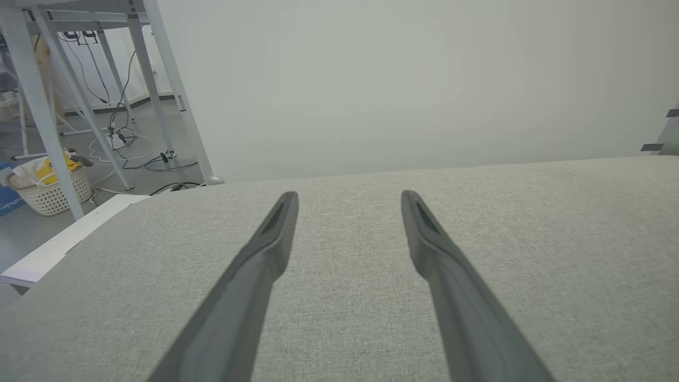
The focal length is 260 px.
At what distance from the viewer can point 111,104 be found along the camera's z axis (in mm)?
2209

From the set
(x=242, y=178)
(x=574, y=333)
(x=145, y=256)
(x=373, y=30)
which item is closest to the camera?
(x=574, y=333)

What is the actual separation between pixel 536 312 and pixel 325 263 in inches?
7.04

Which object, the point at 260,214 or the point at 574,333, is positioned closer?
the point at 574,333

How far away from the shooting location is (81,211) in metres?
0.910

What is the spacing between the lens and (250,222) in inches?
12.59

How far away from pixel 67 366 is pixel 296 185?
0.299 m

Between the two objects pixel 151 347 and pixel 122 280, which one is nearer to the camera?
pixel 151 347

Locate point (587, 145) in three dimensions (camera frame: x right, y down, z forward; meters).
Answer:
(0.619, -0.087, 0.620)

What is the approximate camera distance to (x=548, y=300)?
0.664 feet

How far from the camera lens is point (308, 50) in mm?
526

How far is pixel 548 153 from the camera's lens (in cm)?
63.2

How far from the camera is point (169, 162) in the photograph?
144.4 cm

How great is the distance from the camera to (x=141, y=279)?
0.835 ft

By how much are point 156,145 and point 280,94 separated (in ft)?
4.922

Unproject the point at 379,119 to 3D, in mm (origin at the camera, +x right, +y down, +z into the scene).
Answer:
(92, -143, 601)

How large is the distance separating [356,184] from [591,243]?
0.274 m

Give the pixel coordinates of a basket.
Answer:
(50, 188)
